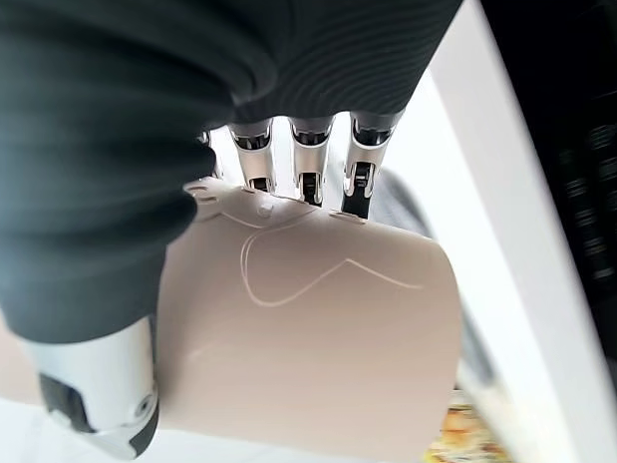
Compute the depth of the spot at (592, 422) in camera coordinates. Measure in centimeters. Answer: The spot at (592, 422) sits about 29.6 cm away.
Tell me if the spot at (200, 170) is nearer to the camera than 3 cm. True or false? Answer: False
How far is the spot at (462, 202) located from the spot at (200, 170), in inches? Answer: 9.0 in or so.
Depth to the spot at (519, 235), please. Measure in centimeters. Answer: The spot at (519, 235) sits about 24.4 cm away.
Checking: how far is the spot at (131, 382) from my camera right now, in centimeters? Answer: Looks like 7.3 cm.
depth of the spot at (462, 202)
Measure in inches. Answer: 9.6 in.
